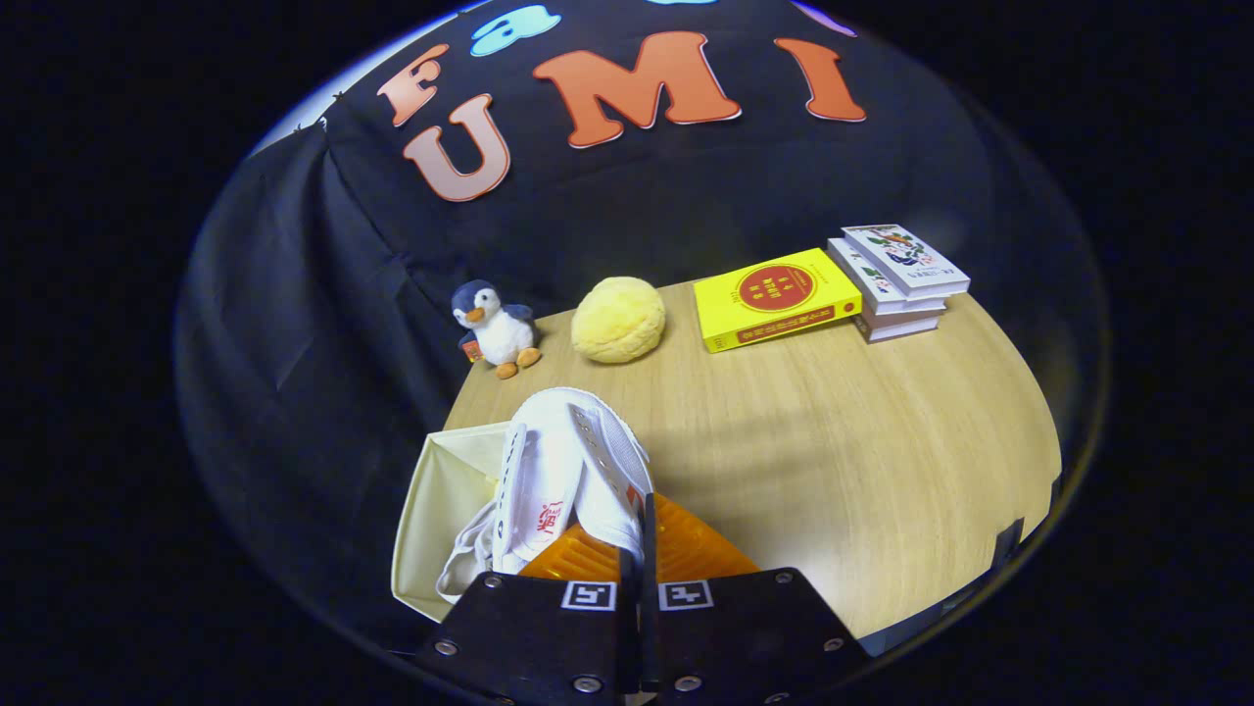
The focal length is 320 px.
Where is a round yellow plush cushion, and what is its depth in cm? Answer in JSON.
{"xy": [620, 315], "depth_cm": 48.4}
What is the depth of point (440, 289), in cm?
82.9
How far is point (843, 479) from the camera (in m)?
0.301
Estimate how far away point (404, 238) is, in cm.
69.1
